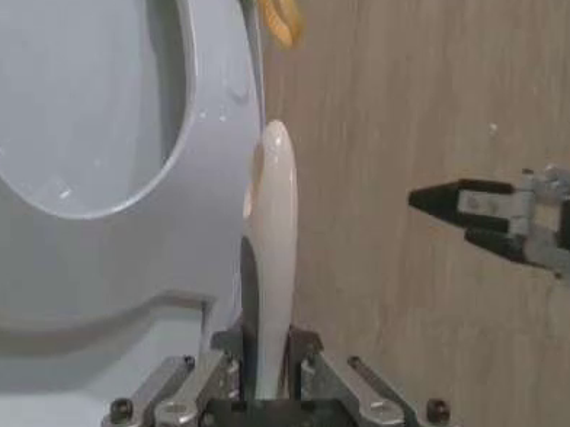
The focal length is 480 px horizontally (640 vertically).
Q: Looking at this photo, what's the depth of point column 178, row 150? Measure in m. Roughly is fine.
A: 0.39 metres
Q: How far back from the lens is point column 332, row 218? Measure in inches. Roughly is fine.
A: 32 inches
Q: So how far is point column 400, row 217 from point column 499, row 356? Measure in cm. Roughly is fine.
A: 19 centimetres
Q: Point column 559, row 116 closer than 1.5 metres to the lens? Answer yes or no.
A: yes
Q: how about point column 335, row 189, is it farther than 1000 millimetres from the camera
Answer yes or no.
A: no
